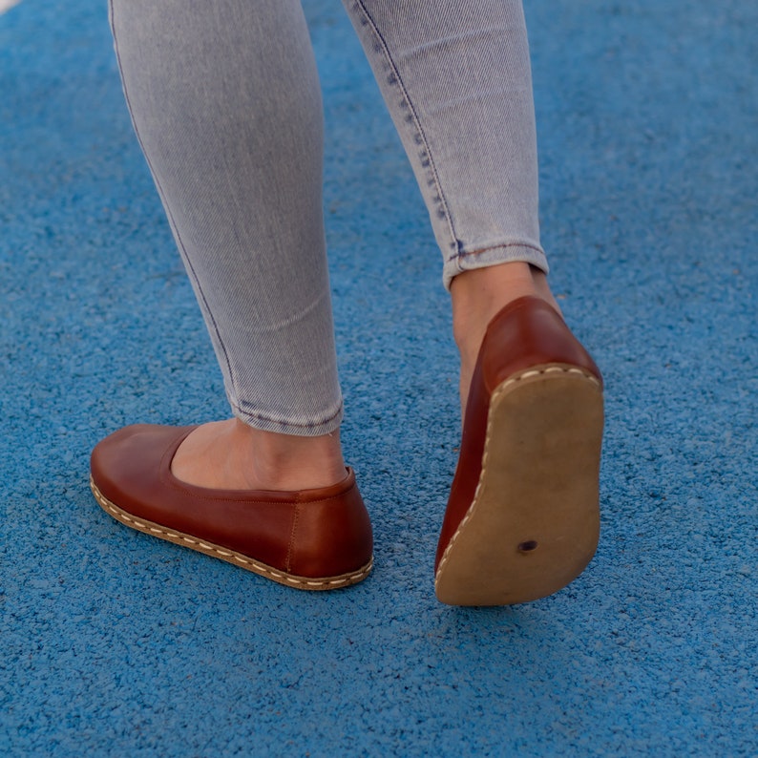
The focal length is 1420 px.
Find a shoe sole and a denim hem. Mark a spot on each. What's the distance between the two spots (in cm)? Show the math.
Shoe sole: pixel (227, 551), depth: about 111.0 cm
Denim hem: pixel (289, 423), depth: about 102.9 cm
Difference across the image: about 11.6 cm
Depth difference = 111.0 - 102.9 = 8.1 cm
Total distance = sqrt(difference across the image^2 + depth difference^2) = sqrt(11.6^2 + 8.1^2) = 14.1 cm
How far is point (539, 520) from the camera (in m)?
0.941
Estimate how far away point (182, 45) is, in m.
0.874
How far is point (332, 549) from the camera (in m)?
1.072
